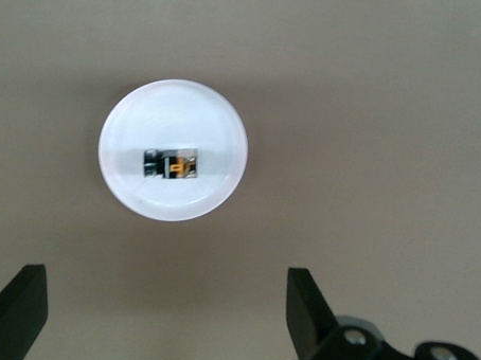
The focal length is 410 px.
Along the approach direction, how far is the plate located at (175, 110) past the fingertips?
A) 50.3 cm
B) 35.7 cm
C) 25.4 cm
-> B
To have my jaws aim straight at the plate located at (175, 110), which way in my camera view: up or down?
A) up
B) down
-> A
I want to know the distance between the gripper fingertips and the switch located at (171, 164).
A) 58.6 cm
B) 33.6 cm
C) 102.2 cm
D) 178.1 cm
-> B
